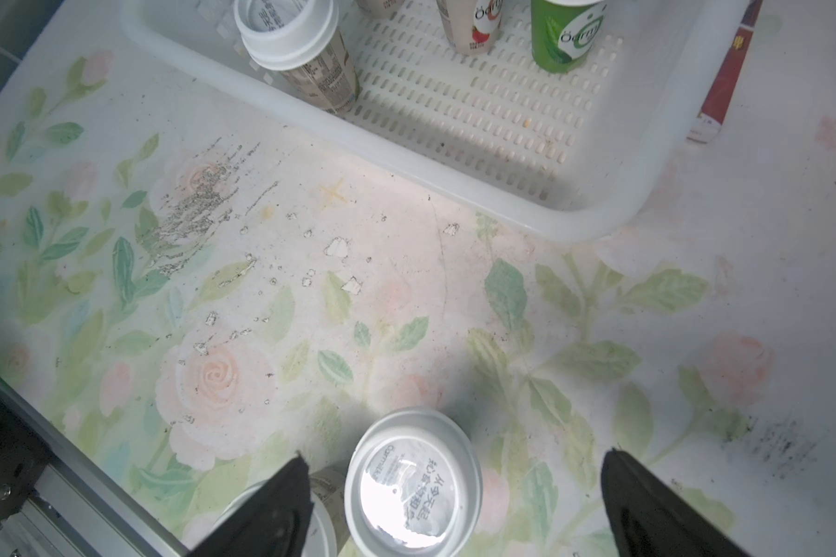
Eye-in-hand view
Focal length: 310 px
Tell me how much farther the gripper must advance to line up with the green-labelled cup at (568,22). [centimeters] about 20.7 centimetres
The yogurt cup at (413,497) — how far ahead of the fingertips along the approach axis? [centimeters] about 3.8 centimetres
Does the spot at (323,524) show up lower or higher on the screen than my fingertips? lower
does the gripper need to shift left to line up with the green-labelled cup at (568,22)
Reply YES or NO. NO
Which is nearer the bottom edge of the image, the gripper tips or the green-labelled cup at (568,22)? the gripper tips
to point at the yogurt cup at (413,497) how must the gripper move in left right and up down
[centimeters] 2.0 centimetres left, 7.6 centimetres down
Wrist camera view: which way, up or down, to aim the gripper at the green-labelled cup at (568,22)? up
